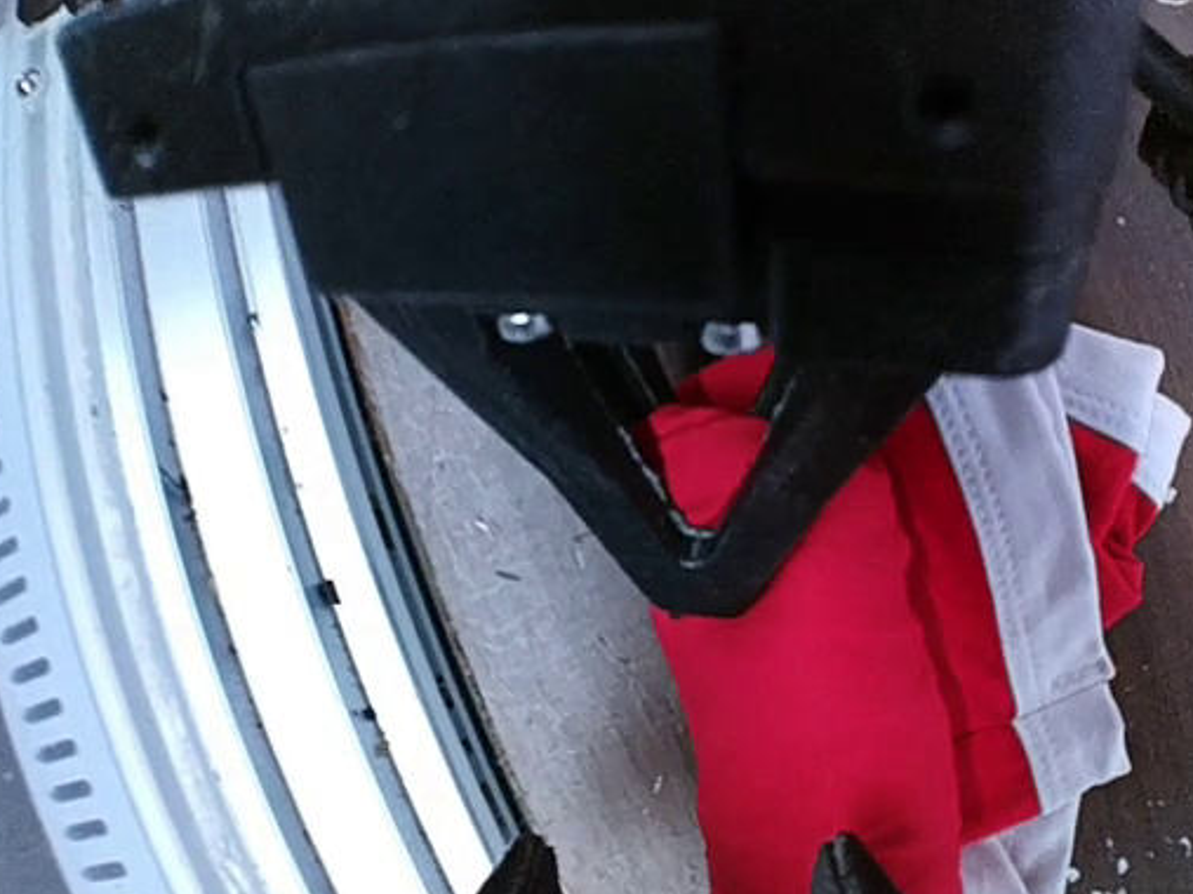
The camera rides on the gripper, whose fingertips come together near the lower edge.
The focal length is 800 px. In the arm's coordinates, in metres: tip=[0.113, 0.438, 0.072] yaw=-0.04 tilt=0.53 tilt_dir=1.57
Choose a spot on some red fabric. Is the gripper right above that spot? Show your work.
Red fabric: at (852, 706)
Spot straight below the gripper: (689, 795)
Error right in the picture ≈ 0.025 m
Error up in the picture ≈ 0.017 m
Picture right, in the arm's axes = (cos(yaw), sin(yaw)) = (cos(-0.04), sin(-0.04)) = (0.999, -0.040)
Picture up, in the arm's axes = (-sin(yaw), cos(yaw)) = (0.040, 0.999)
Move = error right × picture right + error up × picture up = 0.025 × (0.999, -0.040) + 0.017 × (0.040, 0.999) = (0.026, 0.016) m
Goal = tip + move = (0.113, 0.438) + (0.026, 0.016) = (0.139, 0.454) m
Distance to move = √(0.026² + 0.016²) = 0.031 m
Lined up (within 0.02 m)? 0.031 ≥ 0.02, so no
